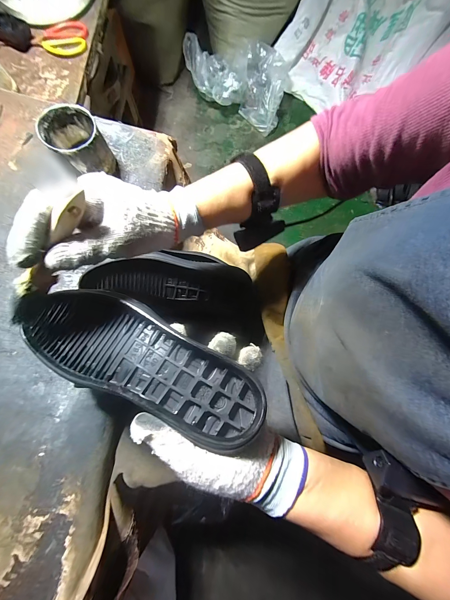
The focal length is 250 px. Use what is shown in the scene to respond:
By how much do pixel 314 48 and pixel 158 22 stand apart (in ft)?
2.253

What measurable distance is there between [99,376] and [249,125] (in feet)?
4.146

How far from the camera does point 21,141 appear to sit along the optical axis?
0.493 m

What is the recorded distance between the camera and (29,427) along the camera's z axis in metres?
0.388

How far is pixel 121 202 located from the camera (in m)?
0.226

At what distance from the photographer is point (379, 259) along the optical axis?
0.202 meters

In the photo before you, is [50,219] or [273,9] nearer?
[50,219]

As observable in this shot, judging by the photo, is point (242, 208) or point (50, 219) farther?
point (242, 208)

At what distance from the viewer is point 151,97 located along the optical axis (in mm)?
1115

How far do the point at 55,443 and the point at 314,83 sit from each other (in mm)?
1559

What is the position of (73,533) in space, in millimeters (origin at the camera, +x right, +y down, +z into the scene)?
(-222, 341, 354)

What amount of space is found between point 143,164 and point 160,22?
42.95 inches

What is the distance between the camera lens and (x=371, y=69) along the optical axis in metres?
1.078

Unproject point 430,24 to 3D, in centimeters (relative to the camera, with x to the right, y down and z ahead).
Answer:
(74.5, -100.2, 92.2)

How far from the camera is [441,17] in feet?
3.038

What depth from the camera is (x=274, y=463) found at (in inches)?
9.16

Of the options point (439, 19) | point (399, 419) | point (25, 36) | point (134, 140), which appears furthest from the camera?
point (439, 19)

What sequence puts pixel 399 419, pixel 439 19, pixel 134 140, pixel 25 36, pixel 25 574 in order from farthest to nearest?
pixel 439 19, pixel 25 36, pixel 134 140, pixel 25 574, pixel 399 419

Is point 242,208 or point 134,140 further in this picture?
point 134,140

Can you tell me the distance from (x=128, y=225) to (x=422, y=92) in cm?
26.2

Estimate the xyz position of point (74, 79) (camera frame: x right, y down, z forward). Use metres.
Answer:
(-0.345, -0.504, 0.572)

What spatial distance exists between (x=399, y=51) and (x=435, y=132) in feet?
4.066

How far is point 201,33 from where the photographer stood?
3.745 ft
